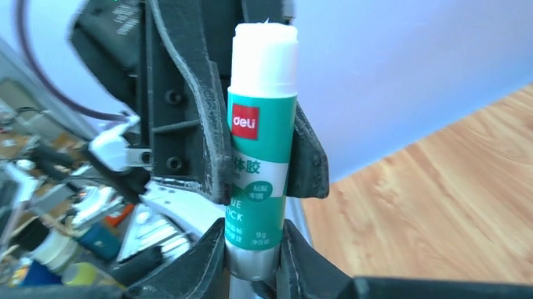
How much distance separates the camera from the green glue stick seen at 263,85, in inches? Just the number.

3.4

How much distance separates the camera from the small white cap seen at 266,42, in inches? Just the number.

3.3

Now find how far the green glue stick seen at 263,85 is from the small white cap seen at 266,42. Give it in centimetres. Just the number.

1.0

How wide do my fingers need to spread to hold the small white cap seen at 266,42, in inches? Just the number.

0.7

